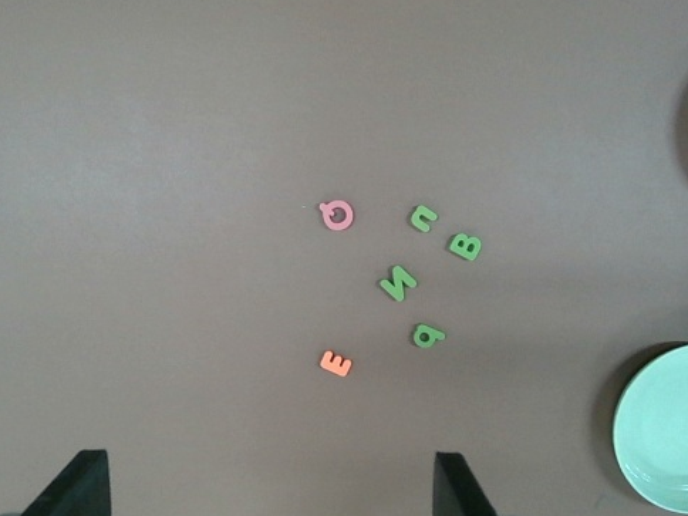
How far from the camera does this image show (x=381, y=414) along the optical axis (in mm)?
636

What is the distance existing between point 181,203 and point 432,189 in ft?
0.917

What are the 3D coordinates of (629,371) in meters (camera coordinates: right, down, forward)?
(0.328, 0.132, 0.653)

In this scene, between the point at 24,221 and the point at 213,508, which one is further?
the point at 213,508

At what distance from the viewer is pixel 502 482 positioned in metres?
0.652

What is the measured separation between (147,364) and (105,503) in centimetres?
49.9

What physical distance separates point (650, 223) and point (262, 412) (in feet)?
1.605

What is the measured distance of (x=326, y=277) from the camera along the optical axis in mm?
620

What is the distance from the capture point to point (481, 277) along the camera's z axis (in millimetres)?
633

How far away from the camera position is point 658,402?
653 millimetres

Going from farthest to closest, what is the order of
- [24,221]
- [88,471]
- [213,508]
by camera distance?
[213,508], [24,221], [88,471]

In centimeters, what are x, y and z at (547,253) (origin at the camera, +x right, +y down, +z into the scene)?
(22.8, -0.4, 63.6)

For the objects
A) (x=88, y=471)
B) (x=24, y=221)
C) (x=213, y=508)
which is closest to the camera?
(x=88, y=471)

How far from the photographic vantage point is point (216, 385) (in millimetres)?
620

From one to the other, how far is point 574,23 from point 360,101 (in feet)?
0.812

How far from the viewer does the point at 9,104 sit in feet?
1.906

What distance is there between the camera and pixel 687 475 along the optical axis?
662 mm

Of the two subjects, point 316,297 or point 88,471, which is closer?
point 88,471

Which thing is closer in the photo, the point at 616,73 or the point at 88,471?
the point at 88,471

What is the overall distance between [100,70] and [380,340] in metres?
0.429

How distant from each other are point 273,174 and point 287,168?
17 millimetres

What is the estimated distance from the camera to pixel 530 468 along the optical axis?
653 mm

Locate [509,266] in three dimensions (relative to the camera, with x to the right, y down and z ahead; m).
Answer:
(0.185, 0.010, 0.634)
